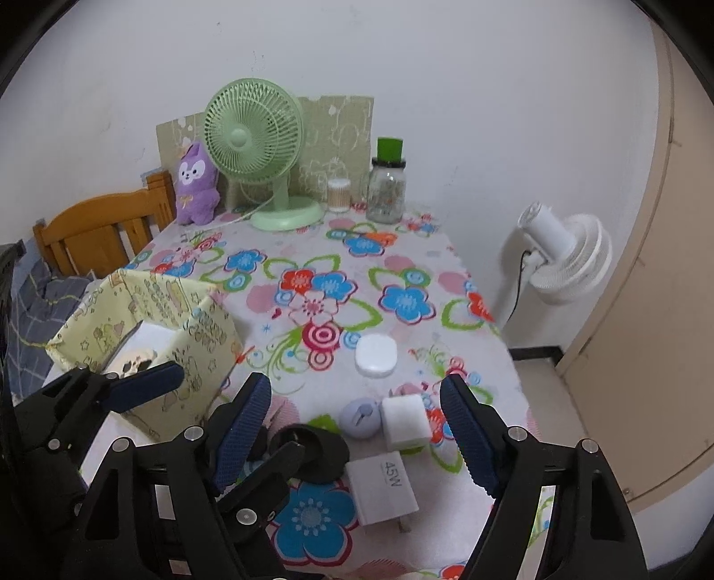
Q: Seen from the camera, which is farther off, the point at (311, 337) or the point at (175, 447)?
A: The point at (311, 337).
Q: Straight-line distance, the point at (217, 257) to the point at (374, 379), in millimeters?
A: 376 mm.
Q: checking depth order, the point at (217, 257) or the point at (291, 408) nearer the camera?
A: The point at (291, 408).
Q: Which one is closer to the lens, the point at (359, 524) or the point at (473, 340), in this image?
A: The point at (359, 524).
